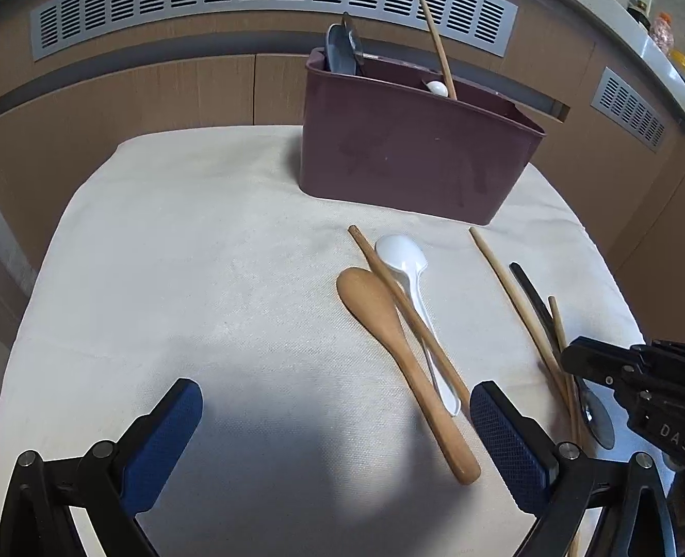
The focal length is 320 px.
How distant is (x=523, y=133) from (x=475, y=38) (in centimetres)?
19.4

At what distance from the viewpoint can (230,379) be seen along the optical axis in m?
0.150

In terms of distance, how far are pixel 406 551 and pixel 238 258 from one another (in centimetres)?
19.5

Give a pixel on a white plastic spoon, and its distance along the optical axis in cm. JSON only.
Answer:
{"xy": [403, 255], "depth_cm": 20.9}

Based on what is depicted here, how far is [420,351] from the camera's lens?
17.7 cm

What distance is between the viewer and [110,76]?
0.786ft

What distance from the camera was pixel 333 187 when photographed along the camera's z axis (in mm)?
243

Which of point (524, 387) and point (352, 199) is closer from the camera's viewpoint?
point (524, 387)

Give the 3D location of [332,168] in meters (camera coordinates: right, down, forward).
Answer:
(-0.007, -0.082, 0.229)

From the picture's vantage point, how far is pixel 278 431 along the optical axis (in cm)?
13.7

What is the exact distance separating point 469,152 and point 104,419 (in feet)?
0.951

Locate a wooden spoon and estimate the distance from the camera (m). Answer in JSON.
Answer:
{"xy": [407, 361], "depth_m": 0.169}

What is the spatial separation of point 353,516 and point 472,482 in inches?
2.54

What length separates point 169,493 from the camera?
0.105m

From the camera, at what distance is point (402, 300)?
19.4cm

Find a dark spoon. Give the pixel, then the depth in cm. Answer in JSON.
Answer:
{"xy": [540, 309], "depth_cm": 21.1}

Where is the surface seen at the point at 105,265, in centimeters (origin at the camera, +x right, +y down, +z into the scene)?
(-16.8, -1.1, 17.9)

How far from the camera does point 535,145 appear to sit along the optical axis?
0.652 feet

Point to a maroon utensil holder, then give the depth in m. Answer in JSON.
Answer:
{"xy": [417, 156], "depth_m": 0.217}

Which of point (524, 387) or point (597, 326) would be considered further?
point (597, 326)

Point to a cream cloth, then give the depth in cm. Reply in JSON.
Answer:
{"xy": [206, 273], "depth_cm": 18.8}

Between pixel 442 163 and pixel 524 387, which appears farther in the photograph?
pixel 442 163
